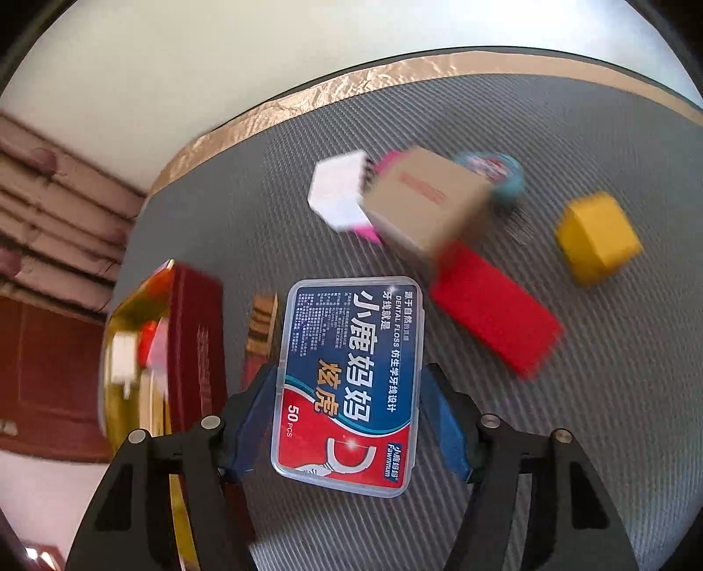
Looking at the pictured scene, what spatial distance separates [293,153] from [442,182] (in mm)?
181

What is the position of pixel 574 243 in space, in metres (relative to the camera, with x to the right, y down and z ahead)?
(0.111, -0.027, 0.099)

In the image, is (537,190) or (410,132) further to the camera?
(410,132)

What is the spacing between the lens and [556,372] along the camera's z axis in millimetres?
102

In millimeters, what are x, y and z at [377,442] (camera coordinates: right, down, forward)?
(9, 52, 87)

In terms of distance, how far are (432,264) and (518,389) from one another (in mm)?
76

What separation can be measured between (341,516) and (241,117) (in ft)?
1.529

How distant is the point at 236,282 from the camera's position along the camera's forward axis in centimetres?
21.4

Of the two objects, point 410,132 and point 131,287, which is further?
point 131,287

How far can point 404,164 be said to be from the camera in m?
0.119

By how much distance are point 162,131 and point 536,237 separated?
59.7 cm

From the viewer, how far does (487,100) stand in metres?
0.159

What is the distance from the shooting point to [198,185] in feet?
0.998

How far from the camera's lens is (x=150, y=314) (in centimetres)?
23.4

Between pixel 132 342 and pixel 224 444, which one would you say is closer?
pixel 224 444

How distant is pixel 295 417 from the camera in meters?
0.096

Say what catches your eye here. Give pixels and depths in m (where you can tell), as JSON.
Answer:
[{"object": "flat red block", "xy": [497, 316], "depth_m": 0.109}, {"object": "white box", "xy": [341, 193]}, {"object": "brown cardboard box", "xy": [429, 202], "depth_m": 0.109}, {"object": "yellow block", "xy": [600, 237]}]

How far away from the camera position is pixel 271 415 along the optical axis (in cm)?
9.5
